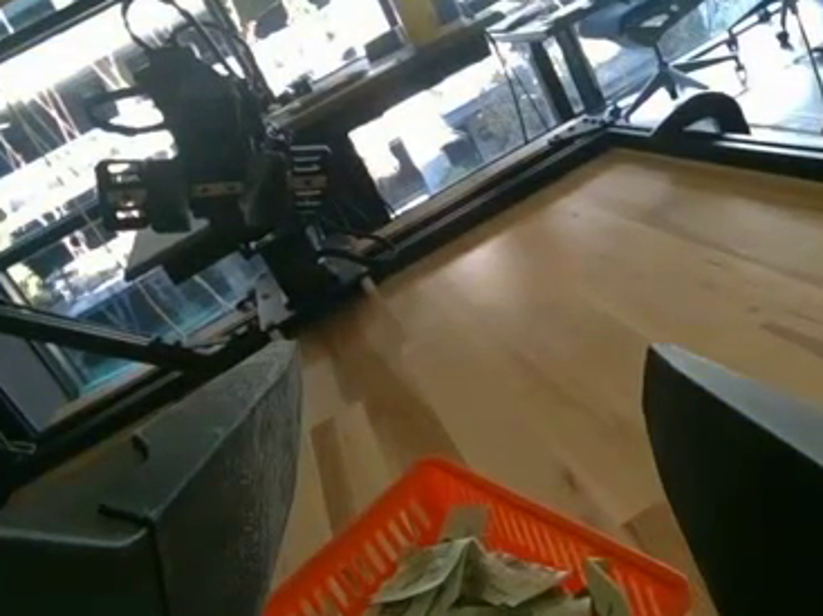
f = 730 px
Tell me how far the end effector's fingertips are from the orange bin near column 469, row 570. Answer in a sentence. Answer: The gap from the gripper tips to the orange bin near column 469, row 570 is around 20.2 cm.
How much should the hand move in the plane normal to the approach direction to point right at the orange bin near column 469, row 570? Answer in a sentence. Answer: Aligning the claw with the orange bin near column 469, row 570 in the gripper's frame takes 1.2 cm to the right and 16.0 cm down.
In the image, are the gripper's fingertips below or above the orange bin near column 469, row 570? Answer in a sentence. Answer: The gripper's fingertips appear above the orange bin near column 469, row 570 in the image.
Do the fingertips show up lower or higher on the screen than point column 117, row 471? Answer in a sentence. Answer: In the picture, the fingertips appear higher than point column 117, row 471.
